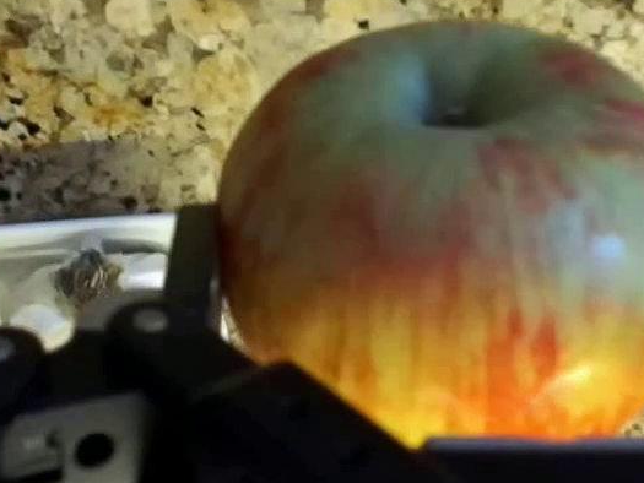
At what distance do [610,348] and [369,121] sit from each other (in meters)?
0.048

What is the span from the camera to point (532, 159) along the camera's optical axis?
13.2 cm

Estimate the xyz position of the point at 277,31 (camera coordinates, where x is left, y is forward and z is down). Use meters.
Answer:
(0.015, 0.307, -0.073)

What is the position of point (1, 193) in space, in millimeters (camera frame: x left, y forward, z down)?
(127, 351, -19)

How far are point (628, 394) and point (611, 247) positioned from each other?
0.074ft

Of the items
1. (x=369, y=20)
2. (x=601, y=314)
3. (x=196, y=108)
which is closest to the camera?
(x=601, y=314)

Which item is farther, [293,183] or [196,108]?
[196,108]

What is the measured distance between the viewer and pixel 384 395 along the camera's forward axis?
13.1 centimetres

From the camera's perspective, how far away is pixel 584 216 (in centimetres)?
12.9

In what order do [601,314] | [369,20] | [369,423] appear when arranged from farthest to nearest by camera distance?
[369,20] > [601,314] > [369,423]

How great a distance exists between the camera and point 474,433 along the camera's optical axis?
13.1 centimetres

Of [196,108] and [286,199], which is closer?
[286,199]

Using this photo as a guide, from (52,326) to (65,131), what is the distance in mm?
73

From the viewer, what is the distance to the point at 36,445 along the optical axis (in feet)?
0.370

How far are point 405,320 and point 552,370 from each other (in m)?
0.022

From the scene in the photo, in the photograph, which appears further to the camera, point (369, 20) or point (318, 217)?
point (369, 20)

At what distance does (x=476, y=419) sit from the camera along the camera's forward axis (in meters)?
0.130

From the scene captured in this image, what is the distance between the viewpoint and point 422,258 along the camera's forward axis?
0.417ft

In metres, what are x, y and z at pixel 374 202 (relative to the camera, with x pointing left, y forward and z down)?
(-0.008, 0.130, -0.006)

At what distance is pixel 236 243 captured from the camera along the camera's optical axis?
0.145 meters

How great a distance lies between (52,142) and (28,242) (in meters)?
0.039

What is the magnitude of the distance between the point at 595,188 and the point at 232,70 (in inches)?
8.08

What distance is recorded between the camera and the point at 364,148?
0.136 m
